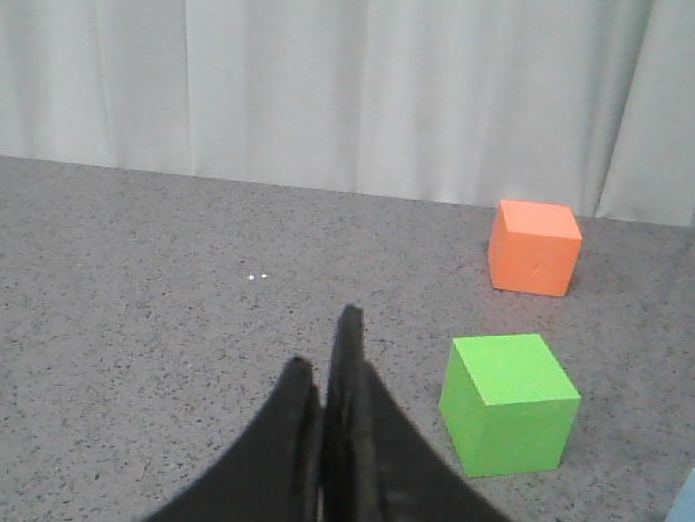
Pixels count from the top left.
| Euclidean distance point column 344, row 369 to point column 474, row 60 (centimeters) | 59 |
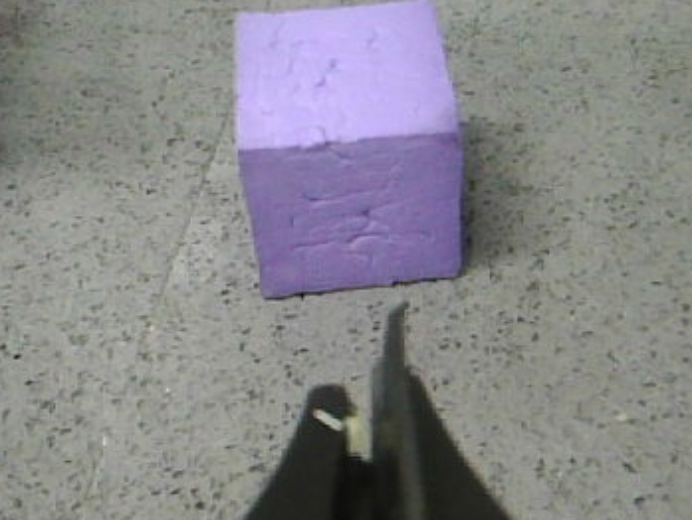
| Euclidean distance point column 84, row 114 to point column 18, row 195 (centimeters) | 4 |
